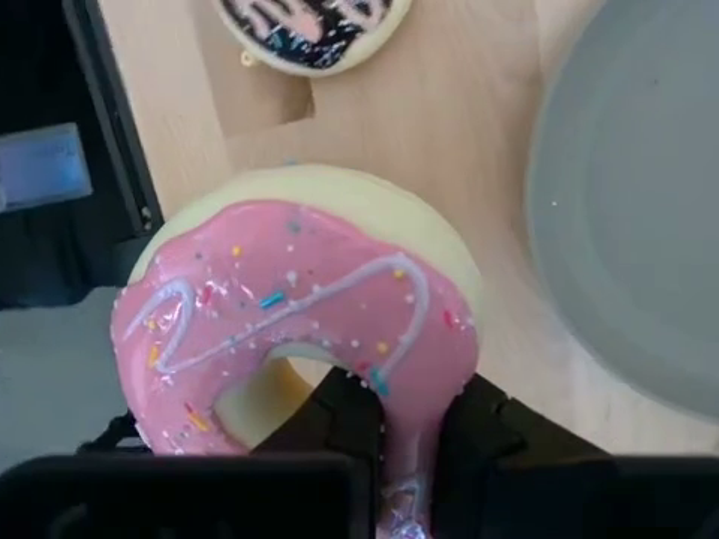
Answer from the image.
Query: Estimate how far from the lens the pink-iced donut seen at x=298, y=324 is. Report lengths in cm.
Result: 9.3 cm
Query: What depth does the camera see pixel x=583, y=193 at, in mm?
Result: 194 mm
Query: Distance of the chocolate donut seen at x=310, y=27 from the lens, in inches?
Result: 6.9 in
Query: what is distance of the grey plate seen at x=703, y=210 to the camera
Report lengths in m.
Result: 0.190 m
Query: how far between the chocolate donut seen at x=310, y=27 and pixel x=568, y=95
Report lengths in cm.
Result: 9.9 cm
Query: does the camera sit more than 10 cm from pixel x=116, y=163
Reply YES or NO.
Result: YES
